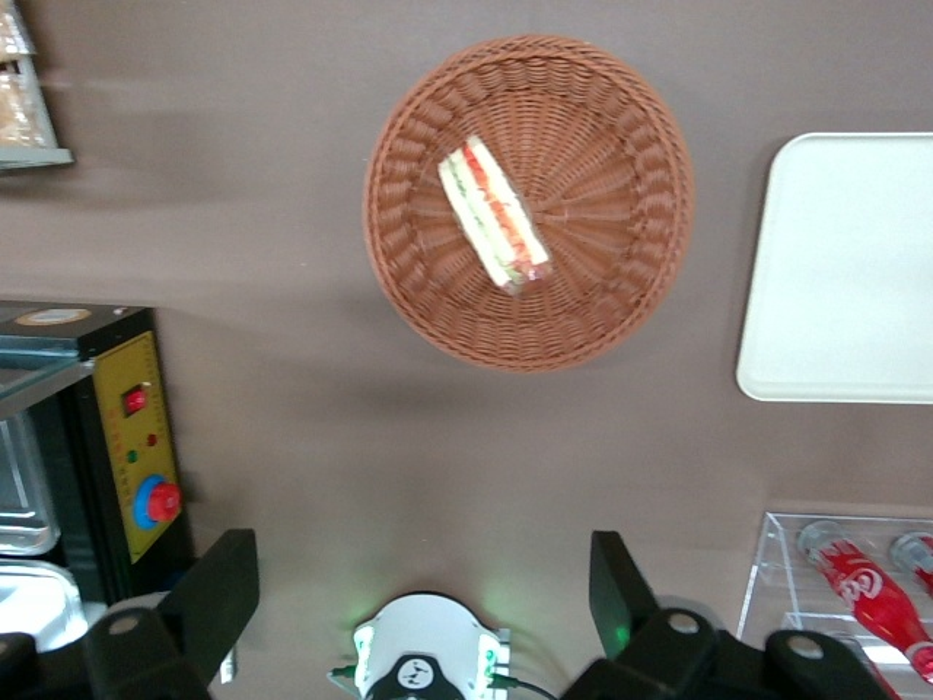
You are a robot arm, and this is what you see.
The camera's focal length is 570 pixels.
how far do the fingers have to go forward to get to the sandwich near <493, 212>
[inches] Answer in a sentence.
The approach depth from the fingertips to the sandwich near <493, 212> is about 12.9in.
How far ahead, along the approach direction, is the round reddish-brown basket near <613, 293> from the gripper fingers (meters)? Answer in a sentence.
Along the tool axis, the round reddish-brown basket near <613, 293> sits beyond the tool tip by 0.405m.
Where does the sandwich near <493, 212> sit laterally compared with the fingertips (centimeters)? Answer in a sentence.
For the fingers to line up with the sandwich near <493, 212>, the hand should shift 3.3cm right.
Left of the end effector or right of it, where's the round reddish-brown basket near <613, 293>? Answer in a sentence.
Measured against the claw, the round reddish-brown basket near <613, 293> lies right.
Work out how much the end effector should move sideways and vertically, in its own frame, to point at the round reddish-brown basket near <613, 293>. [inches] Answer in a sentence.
To line the gripper up with the round reddish-brown basket near <613, 293> in its own frame, it should move 6.1in right and 1.9in up.
